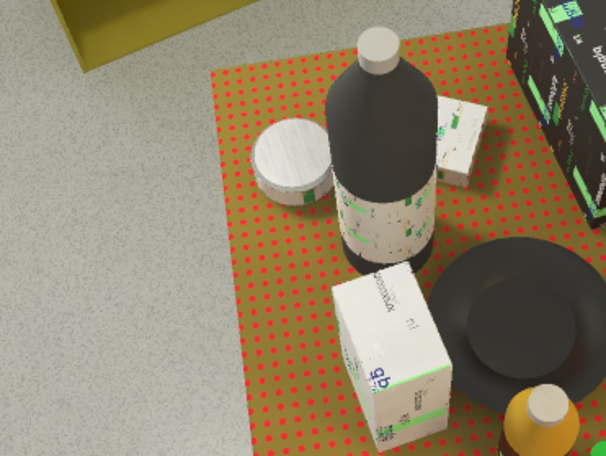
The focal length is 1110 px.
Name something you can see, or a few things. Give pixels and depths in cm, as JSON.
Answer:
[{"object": "bottle", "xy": [536, 437], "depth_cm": 84.4}, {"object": "can", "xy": [293, 162], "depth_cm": 107.8}]

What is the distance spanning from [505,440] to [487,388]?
100 mm

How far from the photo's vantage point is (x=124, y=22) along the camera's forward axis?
228.0 cm

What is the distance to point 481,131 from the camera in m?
1.085

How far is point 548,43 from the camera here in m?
1.011

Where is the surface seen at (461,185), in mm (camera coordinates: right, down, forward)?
(155, -41, 1087)

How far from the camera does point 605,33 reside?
969mm

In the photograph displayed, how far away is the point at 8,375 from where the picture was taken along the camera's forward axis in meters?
1.955

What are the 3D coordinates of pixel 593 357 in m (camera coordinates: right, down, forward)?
(0.260, 0.115, 0.985)

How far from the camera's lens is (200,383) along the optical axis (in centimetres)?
191.5

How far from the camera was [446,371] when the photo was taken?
844 millimetres

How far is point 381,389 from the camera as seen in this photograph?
83.1 cm
